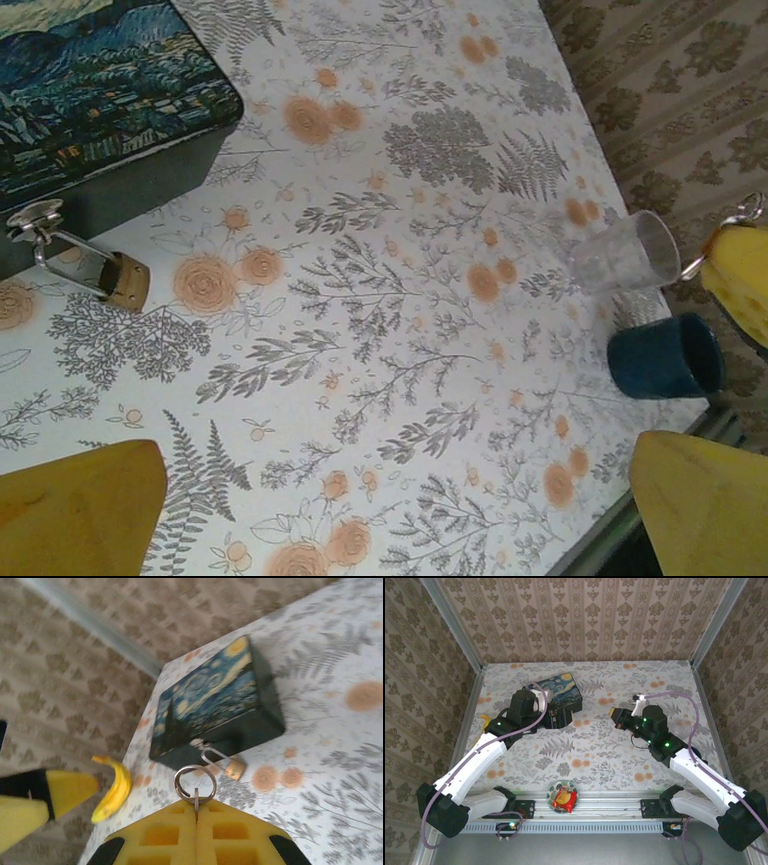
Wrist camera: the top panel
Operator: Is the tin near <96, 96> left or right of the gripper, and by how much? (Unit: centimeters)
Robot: It comes to 14.2 centimeters left.
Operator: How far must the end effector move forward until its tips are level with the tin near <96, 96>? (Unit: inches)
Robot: About 6.6 inches, forward only.
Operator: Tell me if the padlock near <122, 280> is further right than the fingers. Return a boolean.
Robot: false
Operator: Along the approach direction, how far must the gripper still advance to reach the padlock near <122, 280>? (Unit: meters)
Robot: That'd be 0.167 meters.
